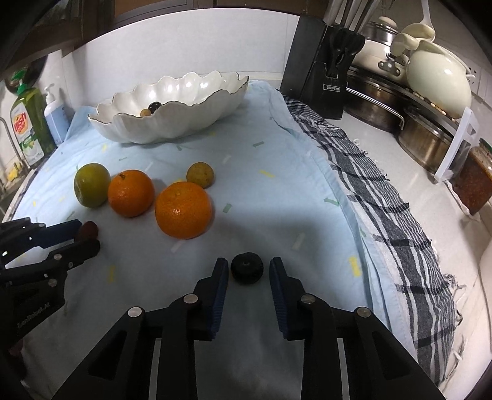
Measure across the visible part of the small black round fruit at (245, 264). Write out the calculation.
Real size ≈ 2.1 cm
Opposite edges: (243, 253), (251, 284)
Size in pixels = √((251 - 243)² + (284 - 253)²) = 32 px
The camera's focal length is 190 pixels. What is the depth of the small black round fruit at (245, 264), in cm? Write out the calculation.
Distance from the camera = focal length × real size / size in pixels = 190 × 2.1 / 32 = 12.5 cm
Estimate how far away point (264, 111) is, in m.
0.31
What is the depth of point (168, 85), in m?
0.33
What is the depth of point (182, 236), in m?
0.13
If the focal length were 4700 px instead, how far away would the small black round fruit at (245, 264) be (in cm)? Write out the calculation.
Distance from the camera = focal length × real size / size in pixels = 4700 × 2.1 / 32 = 308.4 cm
